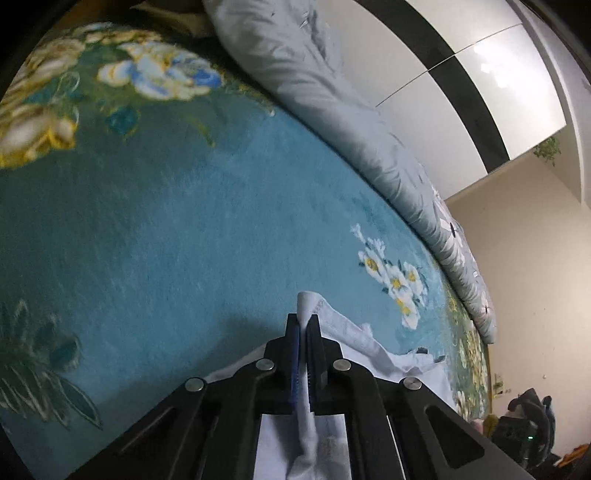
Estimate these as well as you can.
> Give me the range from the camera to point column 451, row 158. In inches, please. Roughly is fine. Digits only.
53
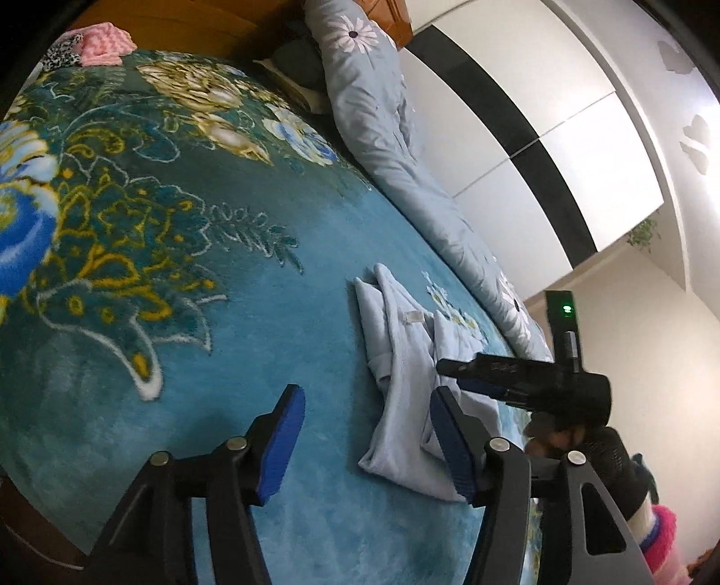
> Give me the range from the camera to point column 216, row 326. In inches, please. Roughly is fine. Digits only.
6
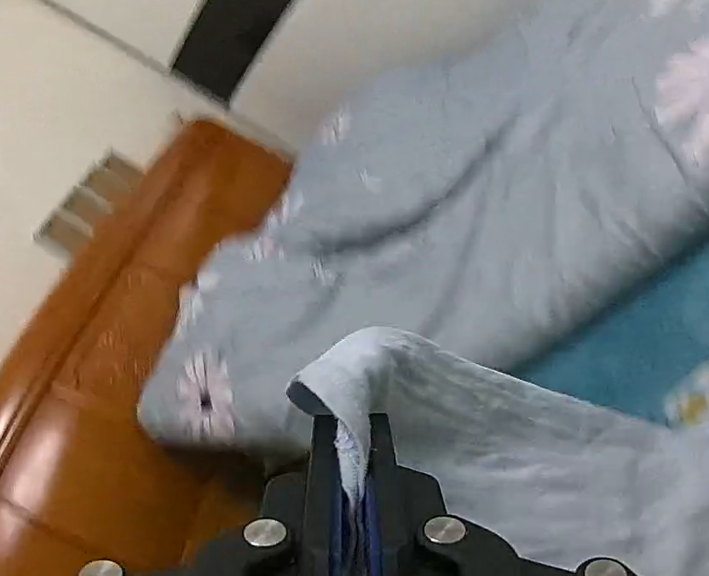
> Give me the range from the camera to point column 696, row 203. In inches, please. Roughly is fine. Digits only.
17
